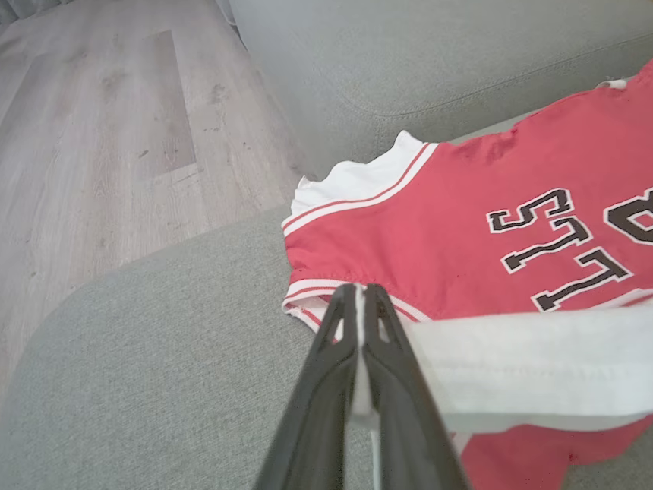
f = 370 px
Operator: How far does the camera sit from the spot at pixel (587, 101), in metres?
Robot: Estimated at 0.324m.
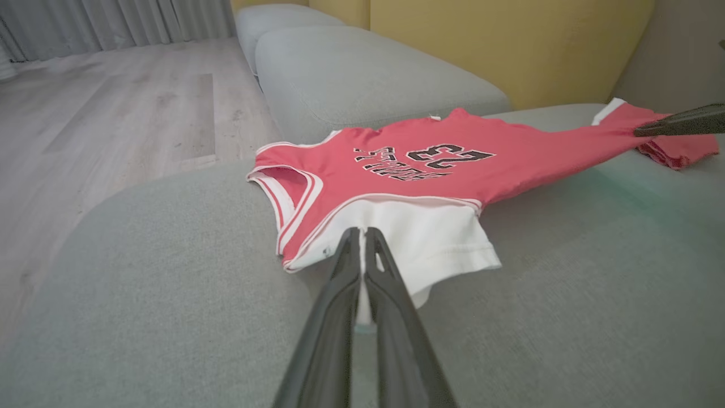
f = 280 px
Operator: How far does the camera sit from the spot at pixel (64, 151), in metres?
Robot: Estimated at 1.110m.
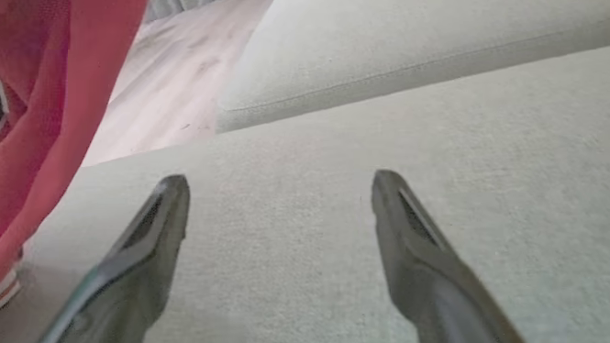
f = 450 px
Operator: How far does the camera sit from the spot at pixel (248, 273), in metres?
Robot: Estimated at 0.248m.
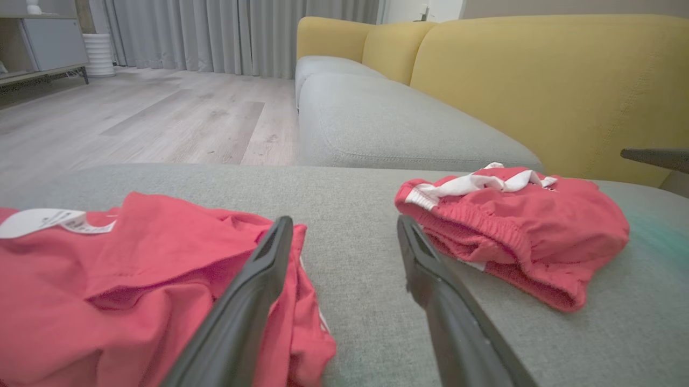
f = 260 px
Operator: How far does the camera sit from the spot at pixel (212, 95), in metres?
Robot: Estimated at 2.061m.
